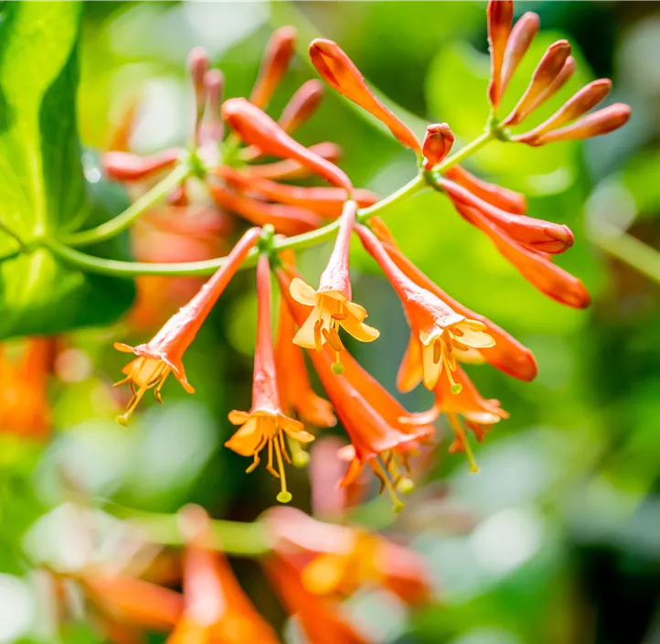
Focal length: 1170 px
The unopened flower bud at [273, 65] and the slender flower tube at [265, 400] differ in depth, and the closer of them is the slender flower tube.
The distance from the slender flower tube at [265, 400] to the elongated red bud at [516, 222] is 2.3in.
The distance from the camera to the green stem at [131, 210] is 10.0in.
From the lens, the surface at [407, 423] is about 9.0in away.
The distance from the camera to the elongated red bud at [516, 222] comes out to 8.6in.
